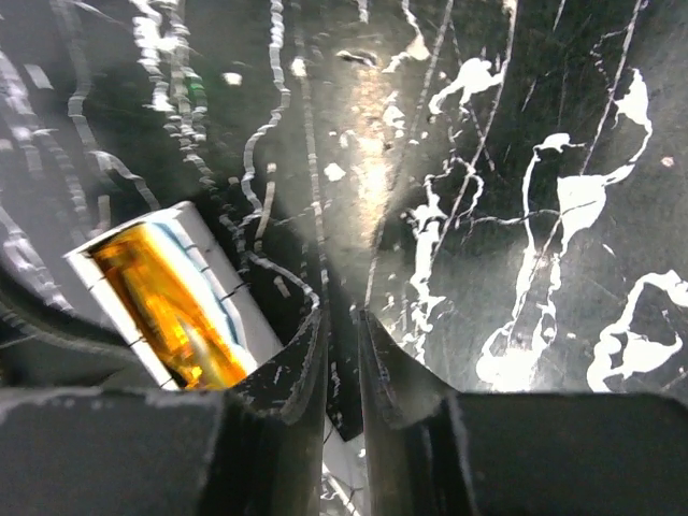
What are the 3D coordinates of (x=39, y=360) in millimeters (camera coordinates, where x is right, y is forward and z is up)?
(-140, 188, -44)

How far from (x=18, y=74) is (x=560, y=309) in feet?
0.809

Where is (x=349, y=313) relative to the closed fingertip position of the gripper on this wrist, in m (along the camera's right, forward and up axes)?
(0.002, 0.036, -0.003)

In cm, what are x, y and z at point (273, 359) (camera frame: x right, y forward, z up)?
(-1.7, 9.8, -2.3)

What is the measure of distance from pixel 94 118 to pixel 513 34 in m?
0.172

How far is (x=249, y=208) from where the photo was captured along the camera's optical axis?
0.176 meters

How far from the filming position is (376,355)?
0.101 m

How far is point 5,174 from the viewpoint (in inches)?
9.06

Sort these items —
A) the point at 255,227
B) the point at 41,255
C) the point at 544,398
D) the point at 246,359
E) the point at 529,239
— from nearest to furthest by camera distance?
the point at 544,398
the point at 529,239
the point at 255,227
the point at 246,359
the point at 41,255

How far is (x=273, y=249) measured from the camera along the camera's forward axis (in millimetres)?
183

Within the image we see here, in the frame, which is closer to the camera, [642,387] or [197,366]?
[642,387]

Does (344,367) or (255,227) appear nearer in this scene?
(255,227)

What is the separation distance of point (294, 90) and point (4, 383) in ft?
0.574

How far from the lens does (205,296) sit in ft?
0.643

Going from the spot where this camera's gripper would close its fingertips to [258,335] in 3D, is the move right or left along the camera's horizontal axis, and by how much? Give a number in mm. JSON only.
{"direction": "left", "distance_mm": 42}

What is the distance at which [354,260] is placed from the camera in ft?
0.556

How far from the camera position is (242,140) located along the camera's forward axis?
160mm

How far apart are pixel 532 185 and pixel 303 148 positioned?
0.078m

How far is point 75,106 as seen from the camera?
0.602 ft

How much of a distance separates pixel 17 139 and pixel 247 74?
147 mm

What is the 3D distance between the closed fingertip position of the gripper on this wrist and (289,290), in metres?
0.050

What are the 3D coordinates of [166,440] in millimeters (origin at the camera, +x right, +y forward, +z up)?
(-14, 31, -13)

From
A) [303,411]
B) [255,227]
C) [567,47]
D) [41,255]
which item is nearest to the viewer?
[303,411]

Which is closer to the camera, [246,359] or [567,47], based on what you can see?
[567,47]

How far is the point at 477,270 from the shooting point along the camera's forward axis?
15.1 centimetres

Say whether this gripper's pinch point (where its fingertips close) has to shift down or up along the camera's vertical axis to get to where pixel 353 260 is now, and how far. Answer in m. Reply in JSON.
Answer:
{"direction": "up", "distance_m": 0.020}

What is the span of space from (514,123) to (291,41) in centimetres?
7.3
